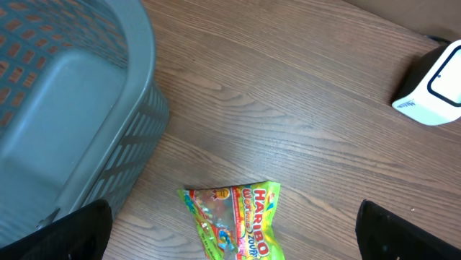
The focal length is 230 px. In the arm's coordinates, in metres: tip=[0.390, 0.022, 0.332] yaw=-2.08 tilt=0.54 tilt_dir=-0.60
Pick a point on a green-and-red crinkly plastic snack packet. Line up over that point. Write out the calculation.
Green-and-red crinkly plastic snack packet: pixel (233, 210)
Where the gripper would land: (222, 163)
Gap right in the image ≈ 0.018 m
Gap up in the image ≈ -0.075 m
Image right, in the arm's axes = (cos(yaw), sin(yaw)) = (cos(-2.08), sin(-2.08)) = (-0.487, -0.873)
Image up, in the arm's axes = (-sin(yaw), cos(yaw)) = (0.873, -0.487)
Move = gap right · image right + gap up · image up = 0.018 · (-0.487, -0.873) + (-0.075) · (0.873, -0.487) = (-0.074, 0.021) m
New position = tip + move = (0.390, 0.022) + (-0.074, 0.021) = (0.316, 0.043) m
Distance to move = √((-0.074)² + 0.021²) = 0.077 m
Lined up before moving (within 0.02 m)? 0.077 ≥ 0.02, so no
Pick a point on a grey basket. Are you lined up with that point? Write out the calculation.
Grey basket: pixel (83, 107)
Where the gripper would land: (222, 163)
Gap right in the image ≈ -0.259 m
Gap up in the image ≈ 0.101 m
Image right, in the arm's axes = (cos(yaw), sin(yaw)) = (cos(-2.08), sin(-2.08)) = (-0.487, -0.873)
Image up, in the arm's axes = (-sin(yaw), cos(yaw)) = (0.873, -0.487)
Move = gap right · image right + gap up · image up = -0.259 · (-0.487, -0.873) + 0.101 · (0.873, -0.487) = (0.214, 0.177) m
New position = tip + move = (0.390, 0.022) + (0.214, 0.177) = (0.604, 0.199) m
Distance to move = √(0.214² + 0.177²) = 0.278 m
Lined up (within 0.02 m)? 0.278 ≥ 0.02, so no
